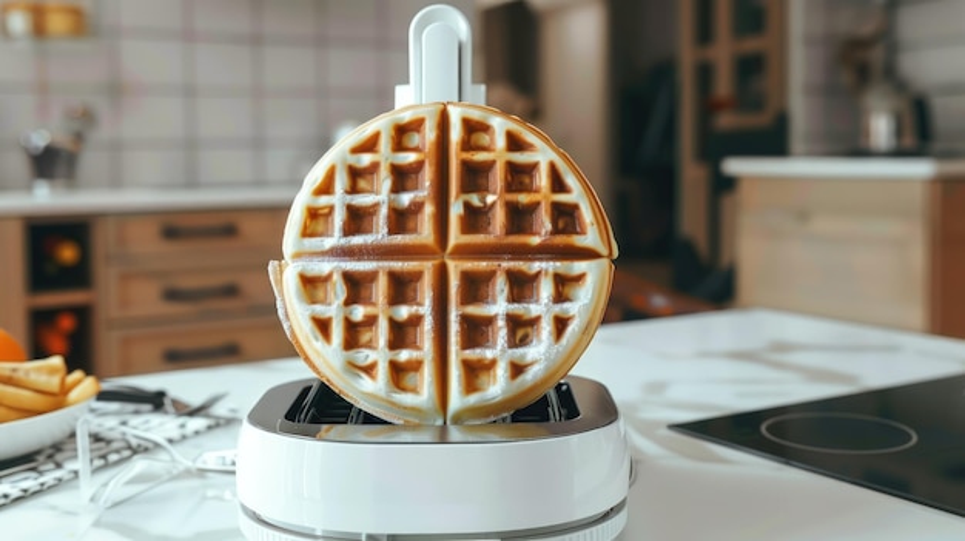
(1) Distance of the drawer handle at (x=199, y=231) from camera < 5 metres? Write 1 for yes and 0 for no.
Solution: 1
(2) Distance of the cabinet drawer at (x=196, y=346) from camera < 2.3 metres? Write 1 for yes and 0 for no.
Solution: 0
(3) Distance of the surface at (x=712, y=239) from camera < 2.5 metres? Write 1 for yes and 0 for no.
Solution: 0
(4) Distance of the surface at (x=897, y=10) from camera < 3 metres? Write 1 for yes and 0 for no.
Solution: 0
(5) Distance of the surface at (x=879, y=30) from camera < 11 metres? Write 1 for yes and 0 for no.
Solution: 1
